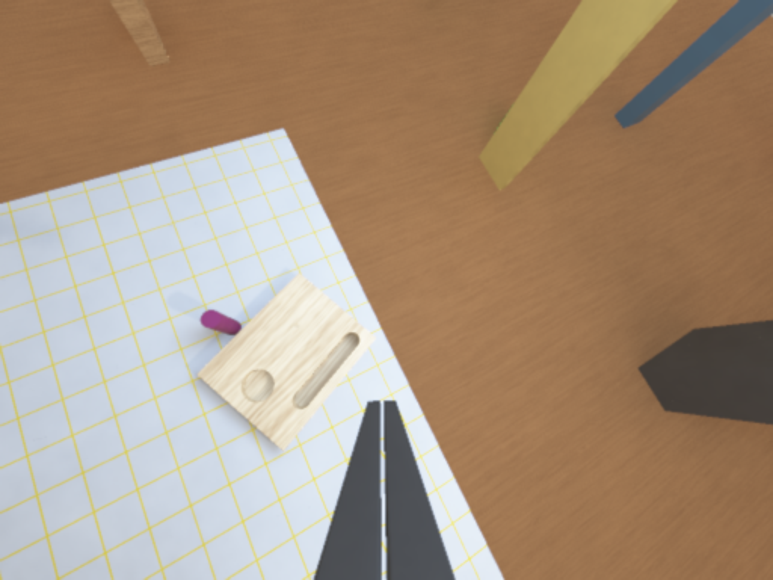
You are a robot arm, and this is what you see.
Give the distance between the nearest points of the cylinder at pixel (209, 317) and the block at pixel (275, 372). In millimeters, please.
8
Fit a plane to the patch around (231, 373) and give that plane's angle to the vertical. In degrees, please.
90
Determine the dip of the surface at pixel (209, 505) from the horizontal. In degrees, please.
0
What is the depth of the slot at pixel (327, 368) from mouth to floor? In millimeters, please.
22
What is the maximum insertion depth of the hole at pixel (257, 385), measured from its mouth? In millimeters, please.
14
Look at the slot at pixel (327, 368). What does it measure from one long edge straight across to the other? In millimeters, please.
19
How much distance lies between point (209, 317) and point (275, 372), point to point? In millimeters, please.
88
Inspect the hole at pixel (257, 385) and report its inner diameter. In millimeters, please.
34
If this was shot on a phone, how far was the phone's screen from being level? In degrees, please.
18
